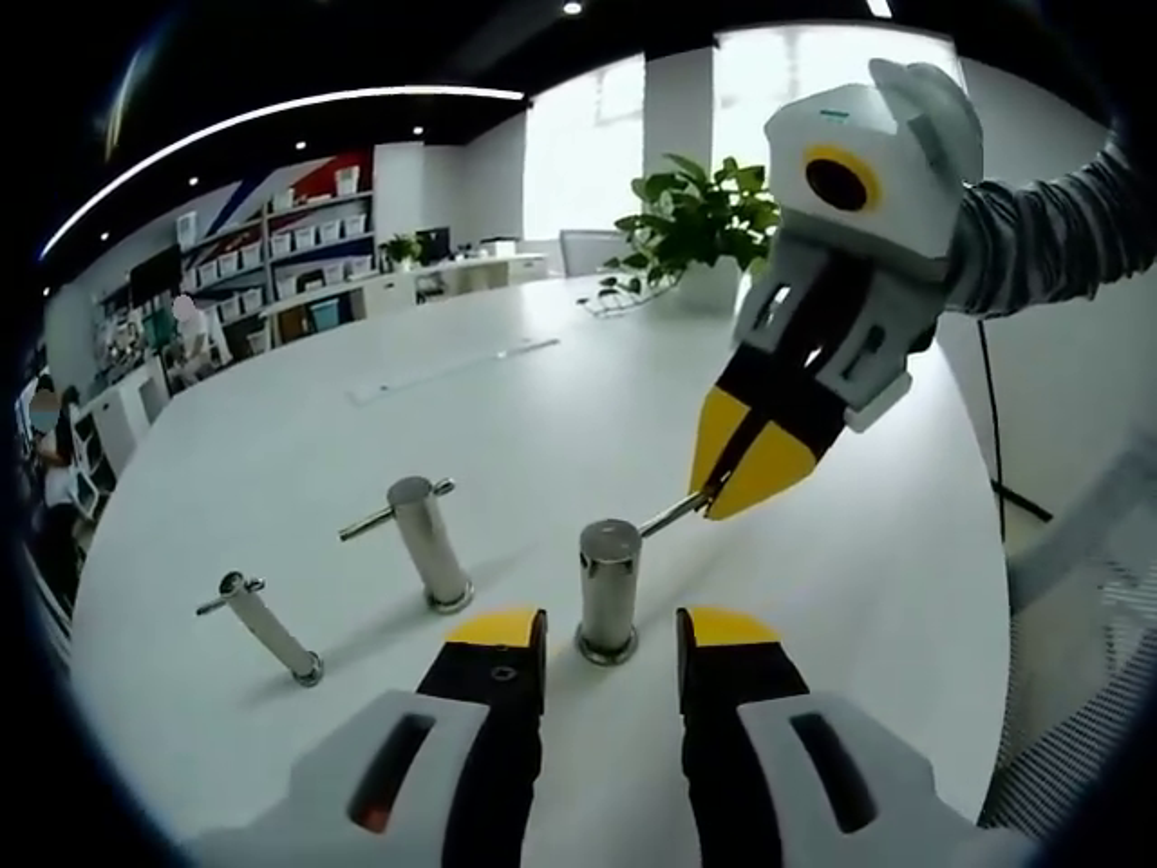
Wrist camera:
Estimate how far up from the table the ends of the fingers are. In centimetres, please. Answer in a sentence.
I'd estimate 4.0 centimetres.
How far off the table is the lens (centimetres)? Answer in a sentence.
The camera is at 14.9 centimetres.
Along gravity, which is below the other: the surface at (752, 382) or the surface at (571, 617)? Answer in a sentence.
It's the surface at (571, 617).
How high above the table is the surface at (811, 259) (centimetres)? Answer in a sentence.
Its height is 15.0 centimetres.
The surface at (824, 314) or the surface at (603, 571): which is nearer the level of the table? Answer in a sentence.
It's the surface at (603, 571).
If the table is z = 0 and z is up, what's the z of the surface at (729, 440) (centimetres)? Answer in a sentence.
It's 7.6 centimetres up.
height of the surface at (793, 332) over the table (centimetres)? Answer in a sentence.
Its height is 11.9 centimetres.
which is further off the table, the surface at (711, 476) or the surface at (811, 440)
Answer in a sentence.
The surface at (811, 440) is higher.
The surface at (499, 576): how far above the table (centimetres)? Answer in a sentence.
Its height is 0.0 centimetres.
